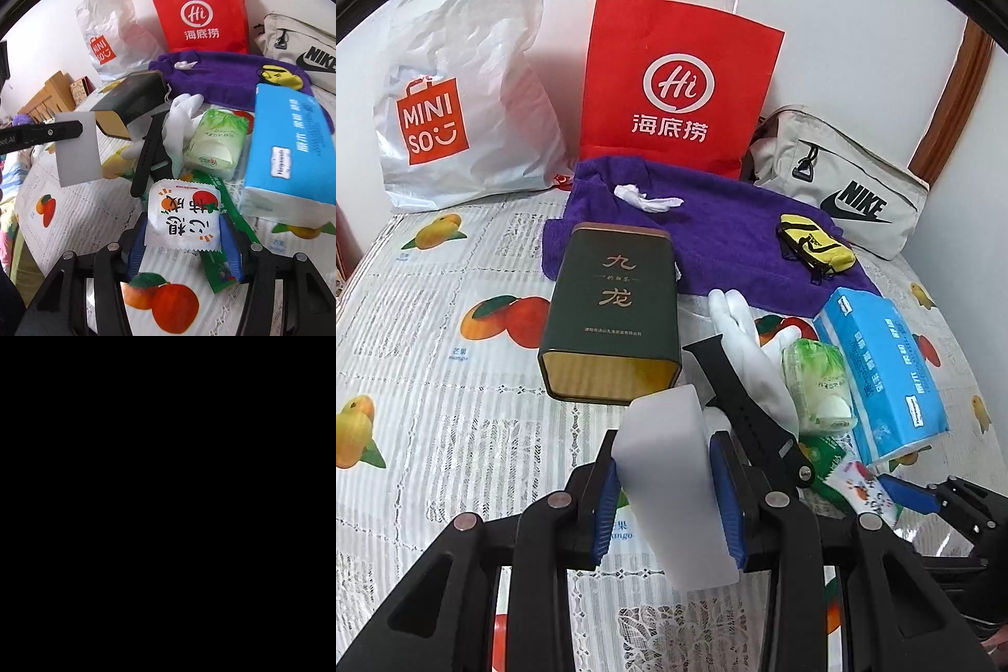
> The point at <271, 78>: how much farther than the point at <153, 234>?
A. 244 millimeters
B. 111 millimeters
B
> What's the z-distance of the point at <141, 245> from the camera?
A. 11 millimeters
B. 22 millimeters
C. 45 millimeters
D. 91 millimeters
D
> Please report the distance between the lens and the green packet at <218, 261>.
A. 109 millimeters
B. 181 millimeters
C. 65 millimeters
A
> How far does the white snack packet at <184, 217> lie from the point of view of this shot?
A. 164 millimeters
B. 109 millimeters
B
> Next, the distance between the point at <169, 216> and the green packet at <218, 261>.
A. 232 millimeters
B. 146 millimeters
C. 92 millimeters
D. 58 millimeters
D
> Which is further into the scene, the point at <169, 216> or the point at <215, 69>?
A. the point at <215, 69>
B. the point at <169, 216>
A
